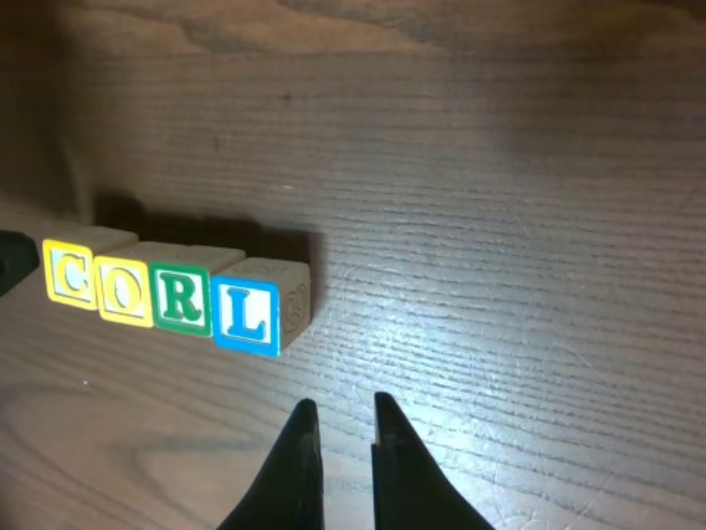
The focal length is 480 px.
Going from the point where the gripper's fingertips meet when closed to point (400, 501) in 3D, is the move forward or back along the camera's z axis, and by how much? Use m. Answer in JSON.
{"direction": "back", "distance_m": 0.036}

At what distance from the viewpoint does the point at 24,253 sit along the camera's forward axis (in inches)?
8.31

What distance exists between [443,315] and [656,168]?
0.286 feet

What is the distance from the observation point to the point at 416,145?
0.582 ft

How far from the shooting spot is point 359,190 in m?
0.188

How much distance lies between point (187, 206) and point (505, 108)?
14.0 cm

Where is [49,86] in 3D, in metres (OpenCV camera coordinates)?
(-0.147, -0.087, 0.223)

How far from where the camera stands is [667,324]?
0.547 feet

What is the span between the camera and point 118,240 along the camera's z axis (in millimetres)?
212

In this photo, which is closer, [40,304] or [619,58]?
[619,58]

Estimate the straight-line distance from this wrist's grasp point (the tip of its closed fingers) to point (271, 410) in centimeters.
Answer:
14.4

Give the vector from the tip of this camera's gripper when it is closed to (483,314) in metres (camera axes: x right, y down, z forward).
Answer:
(0.054, -0.015, 0.091)

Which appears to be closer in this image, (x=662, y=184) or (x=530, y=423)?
(x=662, y=184)

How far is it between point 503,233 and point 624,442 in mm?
91

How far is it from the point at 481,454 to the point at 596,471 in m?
0.043

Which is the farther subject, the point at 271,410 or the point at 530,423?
the point at 271,410

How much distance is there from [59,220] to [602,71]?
9.93 inches

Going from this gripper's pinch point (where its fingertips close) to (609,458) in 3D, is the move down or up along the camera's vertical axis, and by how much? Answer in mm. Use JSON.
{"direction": "down", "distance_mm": 39}

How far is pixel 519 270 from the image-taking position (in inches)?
6.98

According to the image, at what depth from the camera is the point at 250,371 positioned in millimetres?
228

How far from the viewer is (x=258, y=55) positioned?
7.36 inches

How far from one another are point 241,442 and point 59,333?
0.409 feet

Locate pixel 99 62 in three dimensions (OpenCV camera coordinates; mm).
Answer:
(-116, -92, 211)

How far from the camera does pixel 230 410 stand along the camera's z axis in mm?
238

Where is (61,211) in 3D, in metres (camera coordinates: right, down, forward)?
(-0.152, -0.028, 0.240)

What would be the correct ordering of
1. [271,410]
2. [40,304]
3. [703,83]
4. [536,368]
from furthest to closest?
1. [40,304]
2. [271,410]
3. [536,368]
4. [703,83]

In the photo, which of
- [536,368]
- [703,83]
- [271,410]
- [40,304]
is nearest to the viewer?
[703,83]
